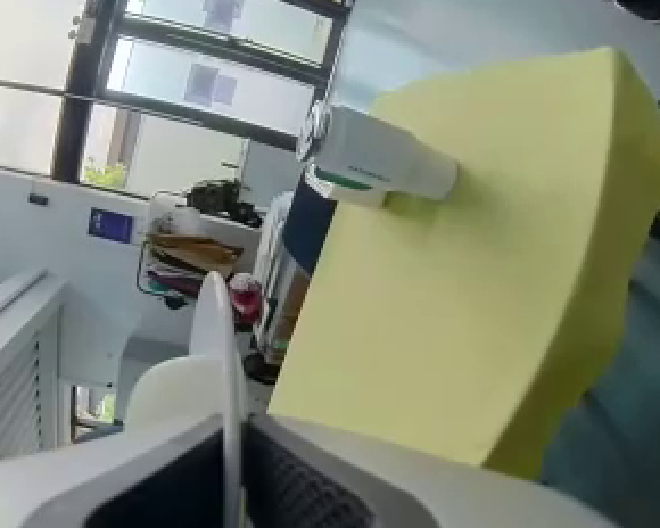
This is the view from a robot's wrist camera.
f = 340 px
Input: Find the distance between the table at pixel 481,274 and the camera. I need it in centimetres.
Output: about 44.0 centimetres
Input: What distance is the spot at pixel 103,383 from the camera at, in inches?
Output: about 133.2 inches
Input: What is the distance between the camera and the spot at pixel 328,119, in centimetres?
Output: about 42.4 centimetres
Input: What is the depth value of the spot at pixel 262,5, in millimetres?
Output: about 2956 millimetres
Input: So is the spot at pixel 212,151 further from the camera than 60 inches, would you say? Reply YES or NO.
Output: YES
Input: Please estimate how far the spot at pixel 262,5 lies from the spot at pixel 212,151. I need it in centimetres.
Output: about 162.1 centimetres
